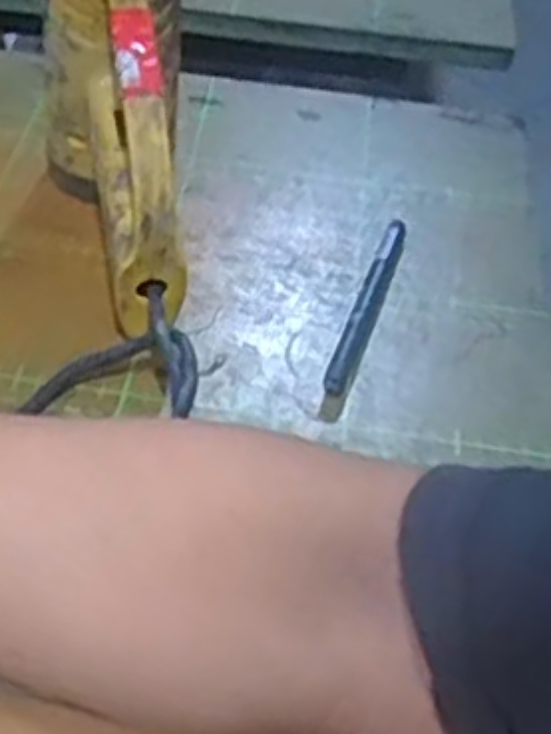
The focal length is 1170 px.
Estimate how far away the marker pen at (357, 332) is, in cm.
58.2
